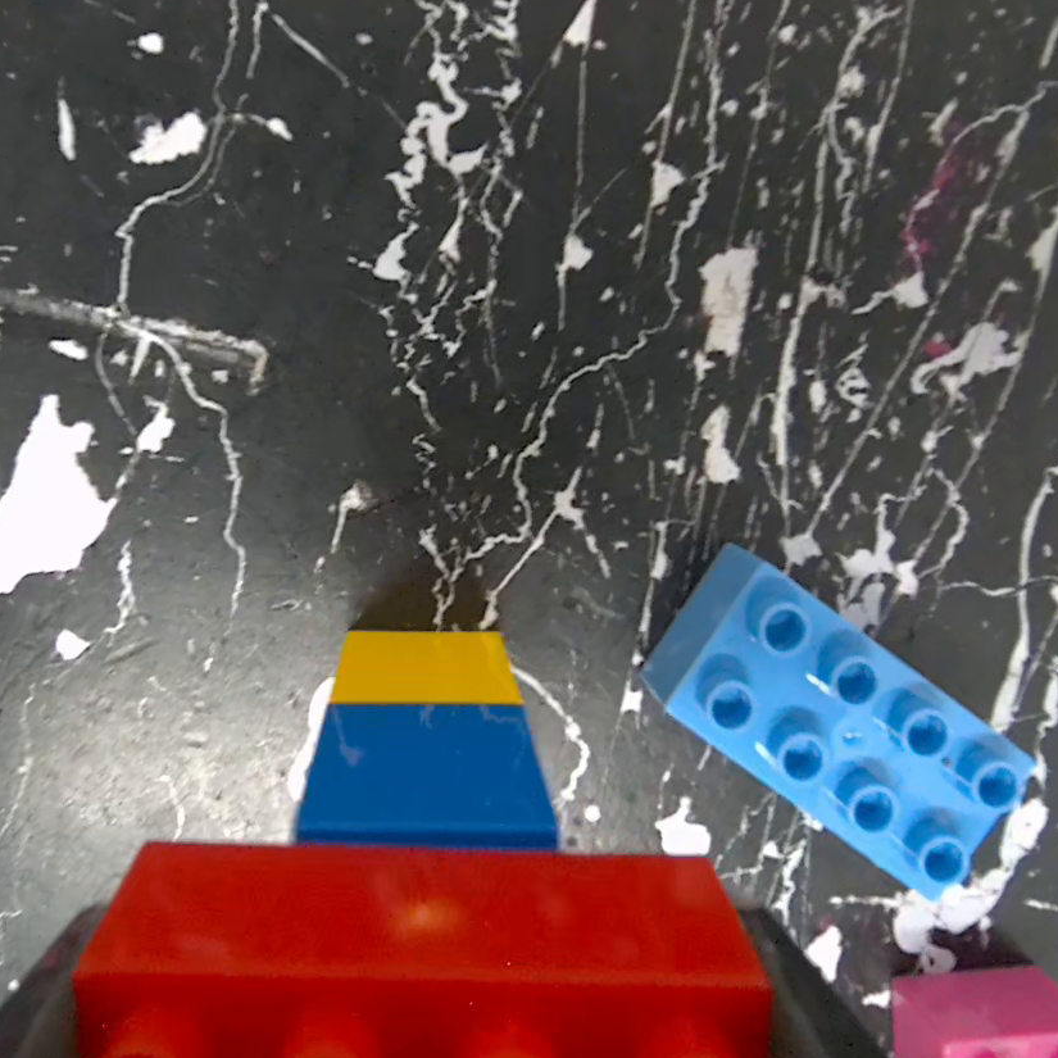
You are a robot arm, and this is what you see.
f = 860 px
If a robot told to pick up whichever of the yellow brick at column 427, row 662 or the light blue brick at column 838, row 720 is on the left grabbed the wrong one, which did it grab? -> the light blue brick
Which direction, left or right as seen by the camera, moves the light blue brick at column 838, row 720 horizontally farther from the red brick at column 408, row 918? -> right
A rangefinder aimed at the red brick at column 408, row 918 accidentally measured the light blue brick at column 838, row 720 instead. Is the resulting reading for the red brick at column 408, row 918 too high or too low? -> too high
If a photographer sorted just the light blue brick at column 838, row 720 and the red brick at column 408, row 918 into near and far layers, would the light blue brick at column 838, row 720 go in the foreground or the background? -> the background
